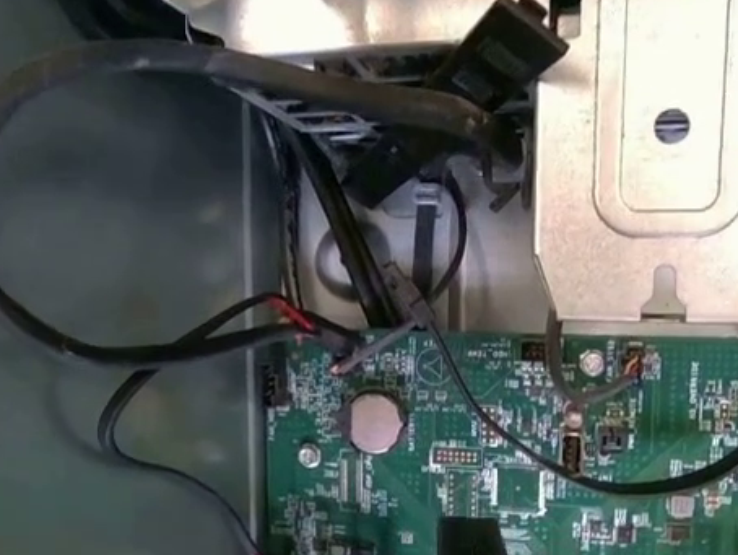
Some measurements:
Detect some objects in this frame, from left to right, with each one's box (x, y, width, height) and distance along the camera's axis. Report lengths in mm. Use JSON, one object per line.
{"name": "black cable", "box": [255, 112, 51, 197], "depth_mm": 226}
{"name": "black cable", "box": [278, 124, 124, 205], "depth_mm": 222}
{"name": "black plastic connector", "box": [302, 312, 64, 44], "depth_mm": 184}
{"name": "black plastic connector", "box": [382, 262, 54, 67], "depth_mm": 166}
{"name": "black cable", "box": [428, 173, 40, 130], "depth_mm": 218}
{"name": "black plastic connector", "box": [561, 433, 23, 41], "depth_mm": 194}

